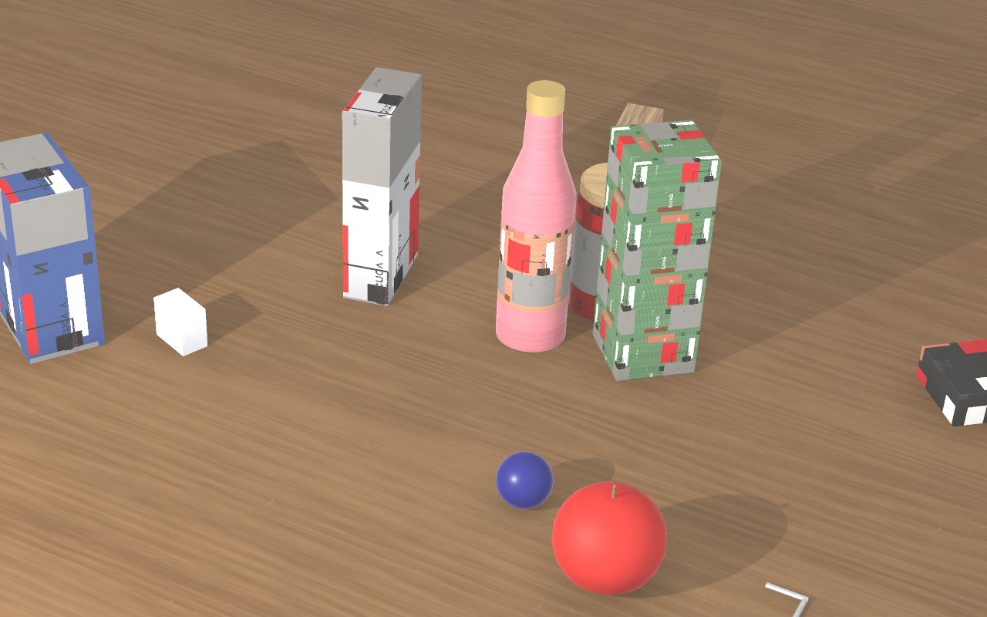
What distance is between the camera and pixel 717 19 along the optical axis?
6.795 ft

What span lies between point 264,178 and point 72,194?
1.146 feet

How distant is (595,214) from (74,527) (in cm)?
49.0

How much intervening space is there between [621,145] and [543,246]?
11.0 cm

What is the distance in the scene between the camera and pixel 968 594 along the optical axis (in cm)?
126.3

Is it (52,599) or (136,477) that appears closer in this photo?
(52,599)

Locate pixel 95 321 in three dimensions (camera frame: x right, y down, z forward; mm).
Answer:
(-327, 10, 1456)

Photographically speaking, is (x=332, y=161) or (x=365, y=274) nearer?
(x=365, y=274)

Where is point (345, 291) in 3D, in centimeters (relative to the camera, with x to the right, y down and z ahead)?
(-12.9, -1.5, 154.2)

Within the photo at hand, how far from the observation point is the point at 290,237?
1.628 metres

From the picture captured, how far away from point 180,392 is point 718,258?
51.5 centimetres

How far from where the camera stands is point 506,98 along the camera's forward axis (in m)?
1.880

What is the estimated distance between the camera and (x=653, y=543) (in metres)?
1.213

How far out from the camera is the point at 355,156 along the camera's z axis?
57.66 inches

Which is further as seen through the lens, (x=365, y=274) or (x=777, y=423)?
(x=365, y=274)

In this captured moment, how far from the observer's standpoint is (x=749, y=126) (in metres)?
1.850

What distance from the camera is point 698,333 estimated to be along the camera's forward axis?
57.21 inches
